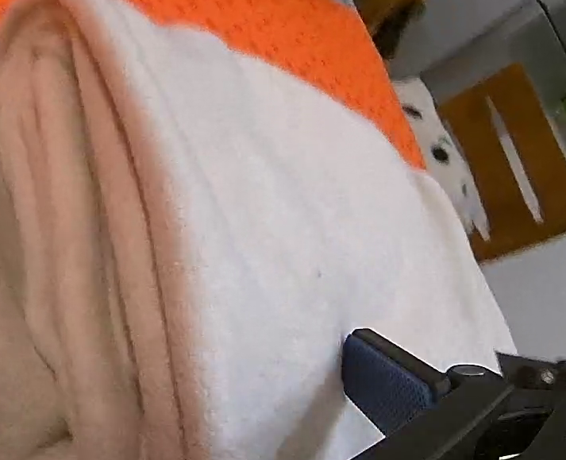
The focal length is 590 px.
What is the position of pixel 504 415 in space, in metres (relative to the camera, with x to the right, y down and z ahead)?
(0.039, 0.031, 0.093)

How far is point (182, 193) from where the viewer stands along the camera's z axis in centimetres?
12.1

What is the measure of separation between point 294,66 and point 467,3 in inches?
44.01

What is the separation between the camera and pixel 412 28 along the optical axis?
57.92 inches

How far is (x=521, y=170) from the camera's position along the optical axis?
1.179 meters

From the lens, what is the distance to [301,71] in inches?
18.49

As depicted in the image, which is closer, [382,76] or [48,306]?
[48,306]

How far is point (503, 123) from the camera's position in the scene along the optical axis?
48.39 inches

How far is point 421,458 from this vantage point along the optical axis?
7.7cm

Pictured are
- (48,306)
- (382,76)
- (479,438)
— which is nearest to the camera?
(479,438)

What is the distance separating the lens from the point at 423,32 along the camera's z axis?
1454mm

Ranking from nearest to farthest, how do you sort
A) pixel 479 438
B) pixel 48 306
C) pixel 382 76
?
pixel 479 438 → pixel 48 306 → pixel 382 76

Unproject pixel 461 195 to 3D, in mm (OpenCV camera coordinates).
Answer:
(340, -61, 1091)

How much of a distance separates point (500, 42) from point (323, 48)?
3.208 feet

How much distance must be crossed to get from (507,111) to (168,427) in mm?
1273

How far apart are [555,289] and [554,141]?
72.6 centimetres

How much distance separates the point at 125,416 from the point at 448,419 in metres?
0.061

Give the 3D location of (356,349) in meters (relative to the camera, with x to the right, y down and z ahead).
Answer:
(0.018, 0.028, 0.137)

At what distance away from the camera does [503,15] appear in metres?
1.327

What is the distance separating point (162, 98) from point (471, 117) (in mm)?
1238

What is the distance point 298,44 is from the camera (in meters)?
0.496
